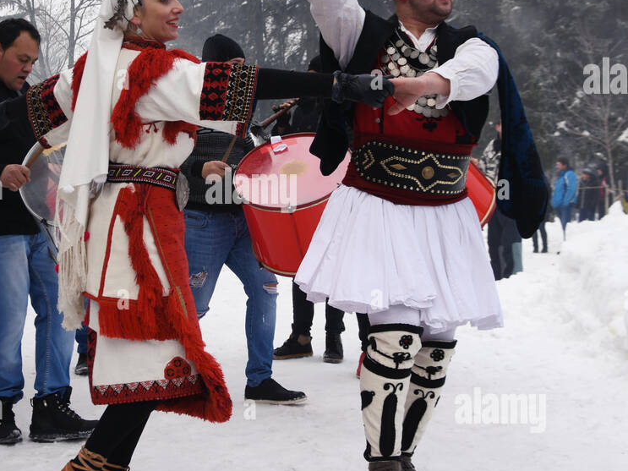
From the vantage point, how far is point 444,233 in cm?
375

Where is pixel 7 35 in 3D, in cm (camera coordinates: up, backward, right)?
(110, -482, -168)

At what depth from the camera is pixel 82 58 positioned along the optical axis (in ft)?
11.2

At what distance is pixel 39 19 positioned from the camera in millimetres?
32414

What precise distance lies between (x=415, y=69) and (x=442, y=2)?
0.98 ft

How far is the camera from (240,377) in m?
6.33

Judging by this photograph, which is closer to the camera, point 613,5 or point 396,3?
point 396,3

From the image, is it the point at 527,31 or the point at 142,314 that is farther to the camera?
the point at 527,31

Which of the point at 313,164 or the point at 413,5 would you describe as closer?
the point at 413,5

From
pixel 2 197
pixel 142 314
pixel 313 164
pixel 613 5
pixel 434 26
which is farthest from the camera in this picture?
pixel 613 5

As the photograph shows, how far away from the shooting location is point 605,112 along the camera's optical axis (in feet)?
85.8

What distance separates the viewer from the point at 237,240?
5.62m

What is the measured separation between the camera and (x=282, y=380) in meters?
6.27

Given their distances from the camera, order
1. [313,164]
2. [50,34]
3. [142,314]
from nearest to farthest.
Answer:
[142,314] < [313,164] < [50,34]

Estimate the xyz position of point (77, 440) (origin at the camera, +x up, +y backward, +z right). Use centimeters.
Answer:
(-108, -466, -125)

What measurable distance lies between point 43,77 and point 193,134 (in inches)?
1447

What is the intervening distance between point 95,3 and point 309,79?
29.4 meters

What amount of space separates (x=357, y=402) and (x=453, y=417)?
62cm

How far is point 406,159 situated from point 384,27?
563mm

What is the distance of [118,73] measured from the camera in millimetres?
3305

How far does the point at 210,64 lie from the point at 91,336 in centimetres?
113

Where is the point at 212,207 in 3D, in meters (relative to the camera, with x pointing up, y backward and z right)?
(0.17, -5.39, -0.61)

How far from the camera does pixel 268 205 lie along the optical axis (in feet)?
17.0
